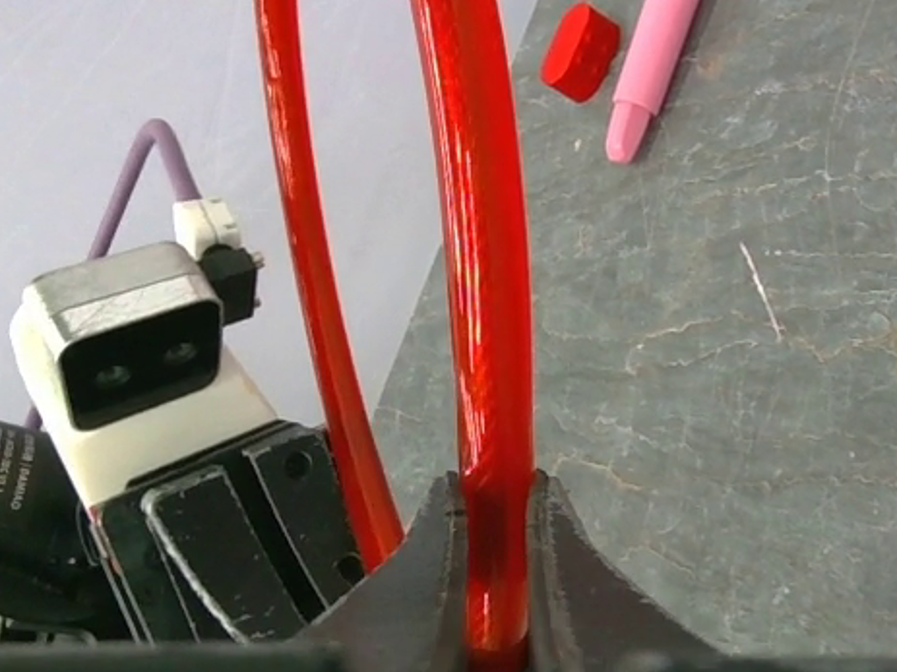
> Can the hand, opened 2.9 centimeters, get around the red block? Return a boolean.
False
> how far away is the red block @ (580, 55) from the pink marker @ (632, 113)
Round it.
9 centimeters
